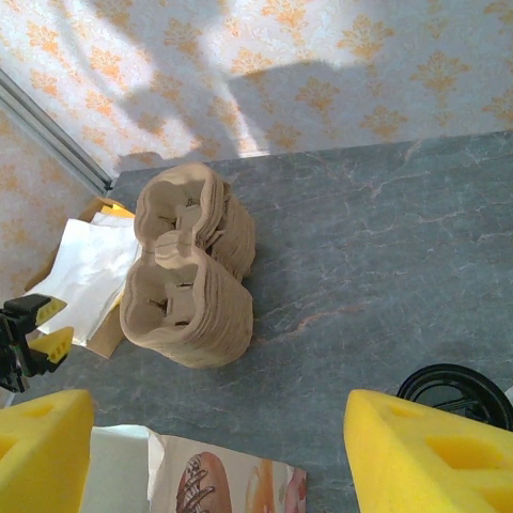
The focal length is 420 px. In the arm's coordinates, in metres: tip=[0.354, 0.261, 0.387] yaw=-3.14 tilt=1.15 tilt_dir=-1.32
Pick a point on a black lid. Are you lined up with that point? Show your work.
Black lid: at (454, 389)
Where the gripper would land if it went straight down: below the image
Offset right in the image ≈ 0.057 m
Offset up in the image ≈ 0.092 m
Image right, in the arm's axes = (cos(yaw), sin(yaw)) = (cos(-3.14), sin(-3.14)) = (-1.000, -0.002)
Image up, in the arm's axes = (-sin(yaw), cos(yaw)) = (0.002, -1.000)
Move = offset right × image right + offset up × image up = 0.057 × (-1.000, -0.002) + 0.092 × (0.002, -1.000) = (-0.057, -0.092) m
Target = tip + move = (0.354, 0.261) + (-0.057, -0.092) = (0.297, 0.169) m
Distance to move = √((-0.057)² + (-0.092)²) = 0.108 m
Lined up (within 0.02 m)? 0.108 ≥ 0.02, so no
